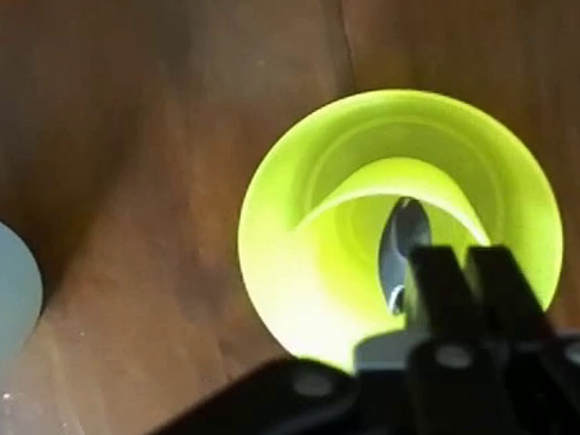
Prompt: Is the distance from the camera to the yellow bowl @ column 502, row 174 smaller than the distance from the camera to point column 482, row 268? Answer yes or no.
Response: no

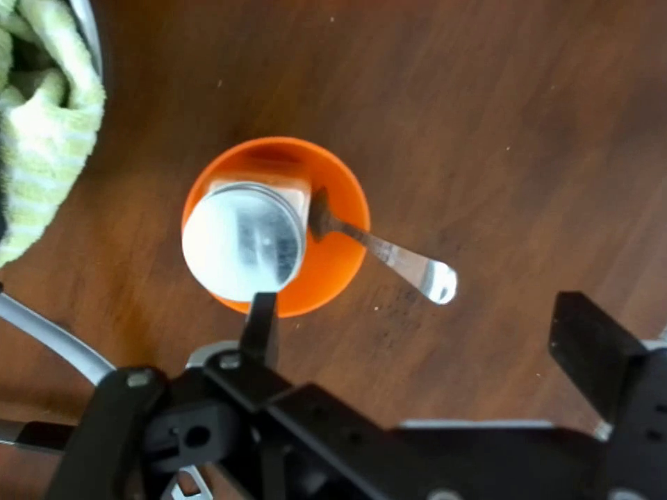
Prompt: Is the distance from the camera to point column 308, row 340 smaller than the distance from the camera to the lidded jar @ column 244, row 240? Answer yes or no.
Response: no

